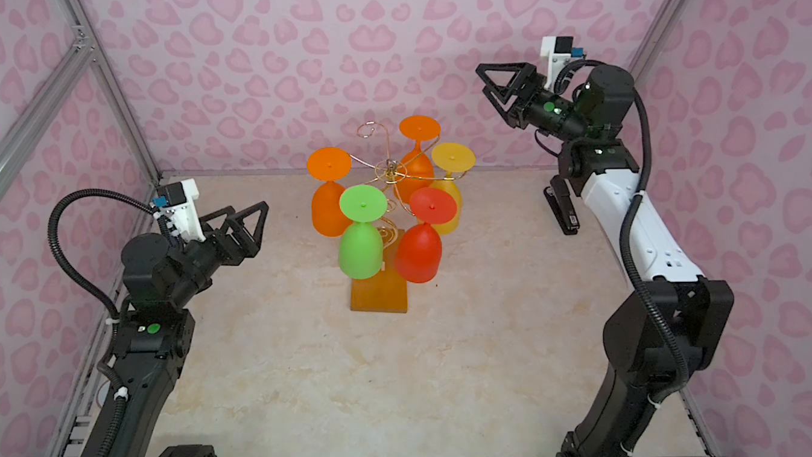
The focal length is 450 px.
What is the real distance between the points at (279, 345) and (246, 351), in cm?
6.7
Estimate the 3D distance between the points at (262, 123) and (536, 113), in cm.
67.8
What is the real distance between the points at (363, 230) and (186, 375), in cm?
46.6
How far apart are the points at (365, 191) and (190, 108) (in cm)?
60.6
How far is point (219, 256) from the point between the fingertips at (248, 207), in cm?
10.4
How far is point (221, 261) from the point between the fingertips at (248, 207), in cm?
10.5
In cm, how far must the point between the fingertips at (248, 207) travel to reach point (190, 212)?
11.0
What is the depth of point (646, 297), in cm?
46.1
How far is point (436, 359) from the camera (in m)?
0.902
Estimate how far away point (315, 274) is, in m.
1.028
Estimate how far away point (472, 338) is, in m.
0.930
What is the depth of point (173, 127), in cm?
115.0
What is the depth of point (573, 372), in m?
0.885
